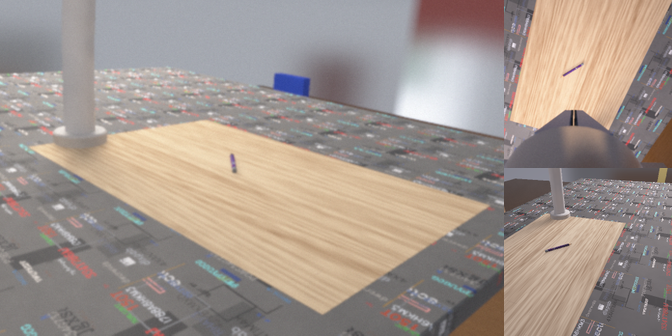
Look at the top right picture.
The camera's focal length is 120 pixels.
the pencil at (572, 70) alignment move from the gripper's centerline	left 0.6 centimeters, then up 0.6 centimeters
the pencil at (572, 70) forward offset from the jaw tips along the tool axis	29.2 centimeters
